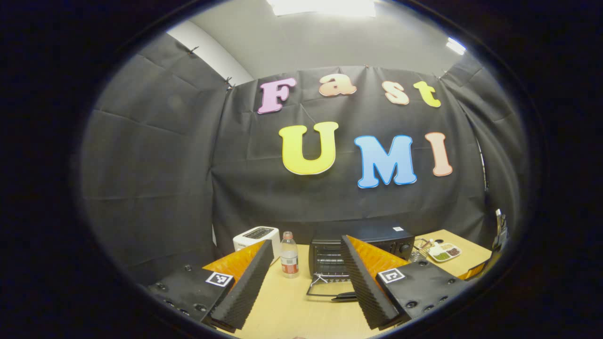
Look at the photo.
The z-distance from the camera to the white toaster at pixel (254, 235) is 56 cm.
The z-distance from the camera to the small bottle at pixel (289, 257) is 45 cm.
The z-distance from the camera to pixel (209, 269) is 7 cm.
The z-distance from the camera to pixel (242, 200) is 90 cm.
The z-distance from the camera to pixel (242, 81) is 168 cm.
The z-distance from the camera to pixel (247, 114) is 101 cm.
